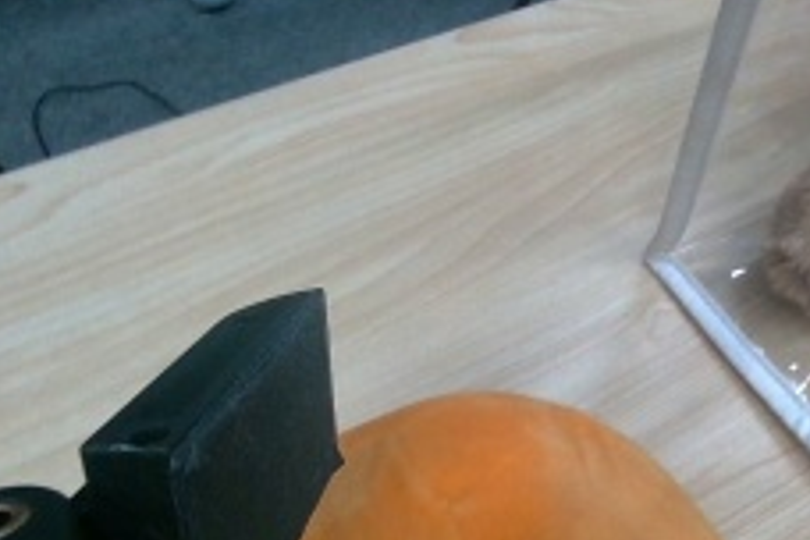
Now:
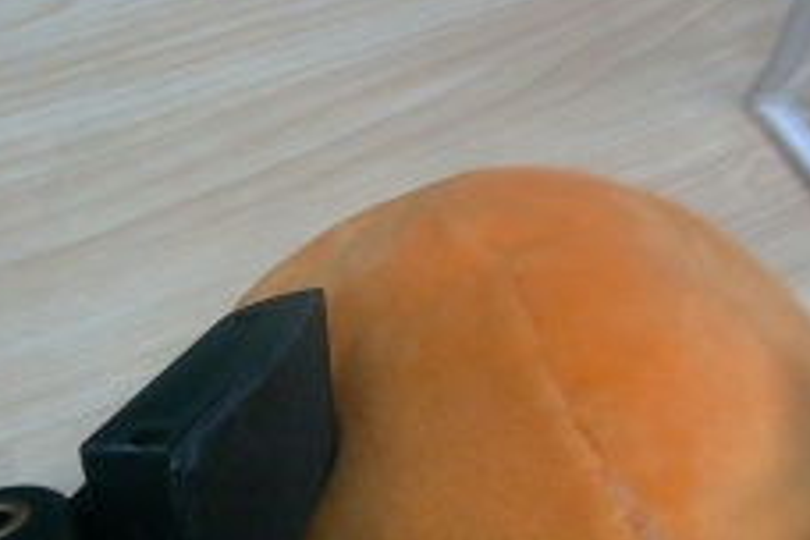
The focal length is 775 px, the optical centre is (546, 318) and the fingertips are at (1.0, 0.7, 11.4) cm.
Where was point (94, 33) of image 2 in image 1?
[75, 241]
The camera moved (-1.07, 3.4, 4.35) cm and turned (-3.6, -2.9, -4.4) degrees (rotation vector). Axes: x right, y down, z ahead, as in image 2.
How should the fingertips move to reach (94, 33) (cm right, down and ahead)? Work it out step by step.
Match in image 1: (75, 241)
Lens distortion: small
Corrected for the turn = (75, 241) rotated by (3.6, 2.9, 4.4) degrees = (132, 161)
Shift in y = 161 - 33 = 128 px
Pixels from centre = 161 - 318 = -157 px
Depth = (focal length · move down - pixels from centre · move ahead) / shift = (775 · 3.4 - (-157) · 4.35) / 128 = (2635 - (-682.95)) / 128 = 3317.95 / 128 = 25.9 cm
Right of the camera ≈ -15.3 cm
Down from the camera ≈ -9.6 cm
Offset = (right, down, depth) - fingertips = (-15.3, -9.6, 25.9) - (1.0, 0.7, 11.4) = (-16.3, -10.3, 14.5) cm
If I closed now, would that point be between the fingertips? no
